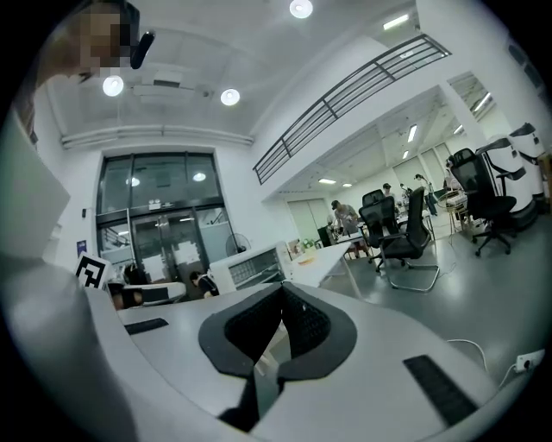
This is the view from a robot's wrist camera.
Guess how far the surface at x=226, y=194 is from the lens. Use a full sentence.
The distance from the camera to the surface at x=226, y=194 is 357.6 cm.
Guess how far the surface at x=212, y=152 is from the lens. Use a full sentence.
The distance from the camera to the surface at x=212, y=152 is 391.5 cm.
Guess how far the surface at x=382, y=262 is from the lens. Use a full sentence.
The distance from the camera to the surface at x=382, y=262 is 159.3 cm.
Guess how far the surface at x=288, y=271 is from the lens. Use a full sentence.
The distance from the camera to the surface at x=288, y=271 is 78.1 cm.
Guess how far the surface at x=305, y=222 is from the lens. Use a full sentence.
The distance from the camera to the surface at x=305, y=222 is 554.4 cm.
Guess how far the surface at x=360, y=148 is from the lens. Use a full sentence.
The distance from the camera to the surface at x=360, y=148 is 306.5 cm.
